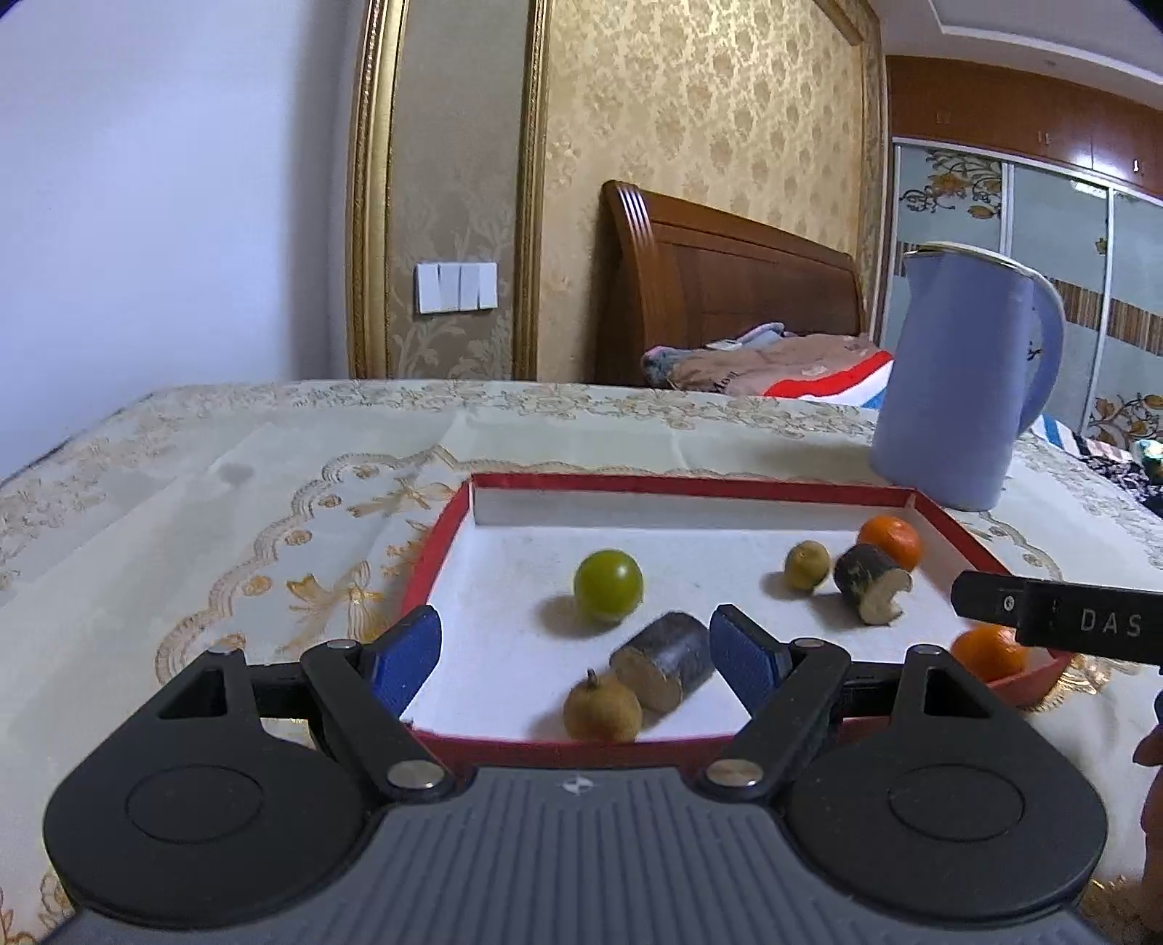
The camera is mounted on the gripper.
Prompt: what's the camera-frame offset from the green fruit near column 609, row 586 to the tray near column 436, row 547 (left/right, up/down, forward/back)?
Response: left 8.5 centimeters, then up 1.4 centimeters, then forward 2.5 centimeters

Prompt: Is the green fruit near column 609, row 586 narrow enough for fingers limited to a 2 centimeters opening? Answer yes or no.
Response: no

